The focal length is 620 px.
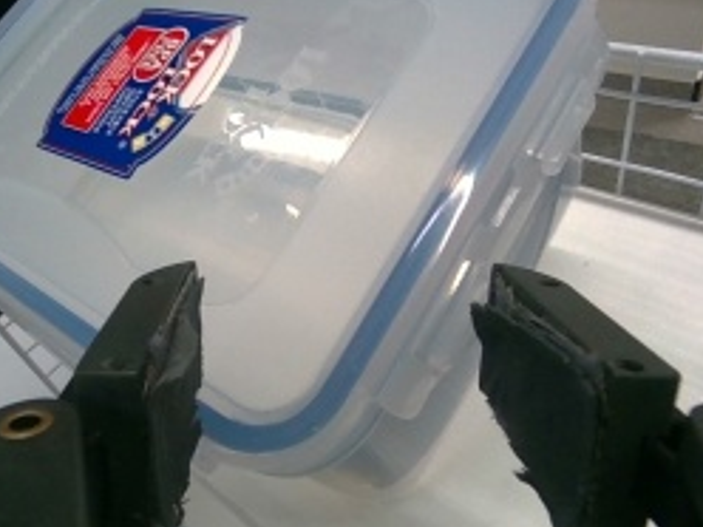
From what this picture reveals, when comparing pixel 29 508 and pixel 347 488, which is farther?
pixel 347 488

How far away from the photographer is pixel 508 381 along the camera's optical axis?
103 millimetres

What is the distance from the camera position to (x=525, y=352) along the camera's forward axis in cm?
9.5

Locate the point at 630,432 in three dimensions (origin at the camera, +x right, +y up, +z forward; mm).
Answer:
(34, -21, 79)

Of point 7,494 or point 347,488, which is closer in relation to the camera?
point 7,494

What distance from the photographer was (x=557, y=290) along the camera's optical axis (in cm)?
10.1

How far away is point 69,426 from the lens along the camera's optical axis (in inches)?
2.34

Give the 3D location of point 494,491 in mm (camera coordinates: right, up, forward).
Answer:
(76, -123, 338)

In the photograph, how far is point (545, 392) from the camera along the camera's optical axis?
9.0 cm

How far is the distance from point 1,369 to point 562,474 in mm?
506

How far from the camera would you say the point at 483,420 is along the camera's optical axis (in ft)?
1.207

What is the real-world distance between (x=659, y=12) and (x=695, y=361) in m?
1.376

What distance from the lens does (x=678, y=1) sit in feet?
4.811

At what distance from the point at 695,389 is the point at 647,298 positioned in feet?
0.235

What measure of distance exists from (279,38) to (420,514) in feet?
0.830

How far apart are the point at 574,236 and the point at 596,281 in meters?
0.047

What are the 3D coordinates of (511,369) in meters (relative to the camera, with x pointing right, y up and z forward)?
(0.025, -0.017, 0.101)

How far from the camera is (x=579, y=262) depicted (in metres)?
0.457

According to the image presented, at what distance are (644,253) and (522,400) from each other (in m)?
0.400

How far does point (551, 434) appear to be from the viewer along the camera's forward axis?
89 mm
